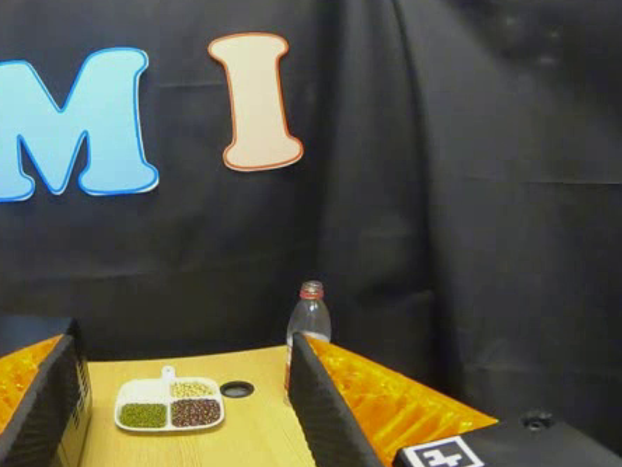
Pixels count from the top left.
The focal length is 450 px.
Q: closest to cam between point x=160, y=48 and the white divided dish @ x=170, y=405?
A: point x=160, y=48 B: the white divided dish @ x=170, y=405
A: B
Q: Depth check: which is nearer the camera, point x=216, y=227 or point x=556, y=55?
A: point x=556, y=55 B: point x=216, y=227
A: A
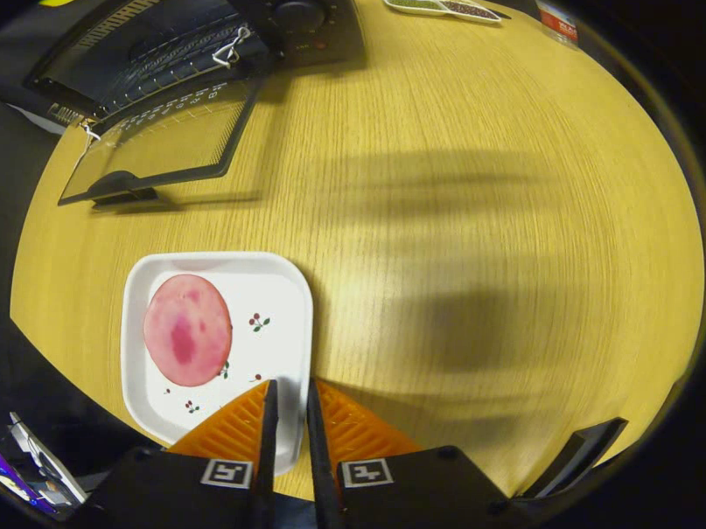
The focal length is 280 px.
Q: closest to cam between point x=64, y=323 and the tabletop @ x=473, y=211?
A: point x=64, y=323 B: the tabletop @ x=473, y=211
A: B
